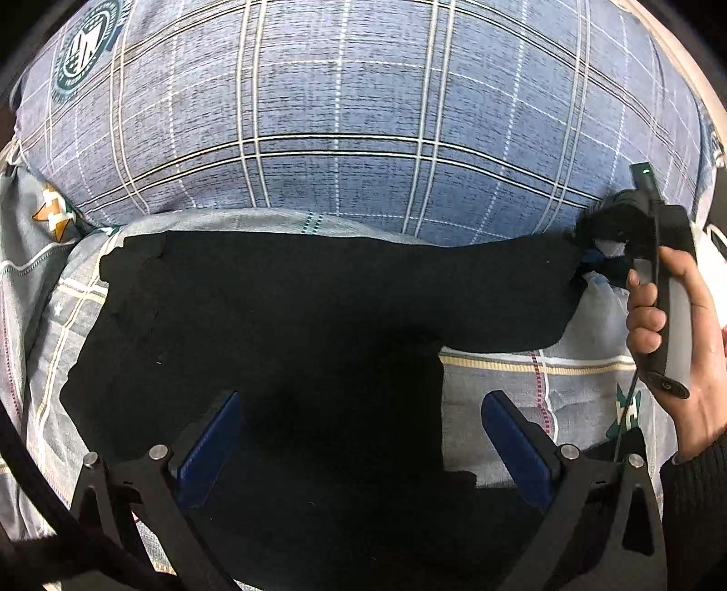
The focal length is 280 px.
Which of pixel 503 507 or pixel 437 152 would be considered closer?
pixel 503 507

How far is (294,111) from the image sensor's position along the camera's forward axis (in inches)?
8.02

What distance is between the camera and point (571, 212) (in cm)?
25.5

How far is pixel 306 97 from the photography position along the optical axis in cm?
19.5

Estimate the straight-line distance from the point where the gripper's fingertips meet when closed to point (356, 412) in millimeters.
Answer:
63

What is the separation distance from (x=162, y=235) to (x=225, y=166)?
0.316 ft

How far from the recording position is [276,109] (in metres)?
0.199

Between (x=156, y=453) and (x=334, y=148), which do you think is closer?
(x=156, y=453)

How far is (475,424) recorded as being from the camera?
19.1cm

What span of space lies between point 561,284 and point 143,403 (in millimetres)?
433

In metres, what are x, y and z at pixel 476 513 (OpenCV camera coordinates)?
(0.080, 0.140, 0.145)

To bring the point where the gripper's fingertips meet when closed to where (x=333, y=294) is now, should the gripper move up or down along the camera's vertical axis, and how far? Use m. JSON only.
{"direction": "up", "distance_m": 0.049}

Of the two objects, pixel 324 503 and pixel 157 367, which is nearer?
pixel 324 503

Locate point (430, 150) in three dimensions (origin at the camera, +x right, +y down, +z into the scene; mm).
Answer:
(70, -163, 244)

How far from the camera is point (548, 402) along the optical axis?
0.664 feet

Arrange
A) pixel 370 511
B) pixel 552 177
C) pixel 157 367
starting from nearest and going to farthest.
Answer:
1. pixel 370 511
2. pixel 157 367
3. pixel 552 177

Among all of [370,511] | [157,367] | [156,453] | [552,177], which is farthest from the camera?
[552,177]

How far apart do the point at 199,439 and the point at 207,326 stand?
0.482ft

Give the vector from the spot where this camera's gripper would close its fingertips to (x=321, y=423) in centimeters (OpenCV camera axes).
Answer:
(-2.7, 4.0, 4.5)

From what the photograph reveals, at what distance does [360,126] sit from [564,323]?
0.307 meters

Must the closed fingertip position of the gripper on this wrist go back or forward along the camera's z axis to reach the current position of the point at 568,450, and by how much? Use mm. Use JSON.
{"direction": "back", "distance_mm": 69}

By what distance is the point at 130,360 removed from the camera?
171 millimetres

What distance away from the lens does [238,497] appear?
136 mm

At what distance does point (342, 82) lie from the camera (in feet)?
0.617

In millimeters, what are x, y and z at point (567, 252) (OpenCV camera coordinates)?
(249, -71, 267)

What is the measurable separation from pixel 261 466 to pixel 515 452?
14.8 centimetres

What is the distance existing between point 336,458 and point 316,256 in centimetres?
17.0
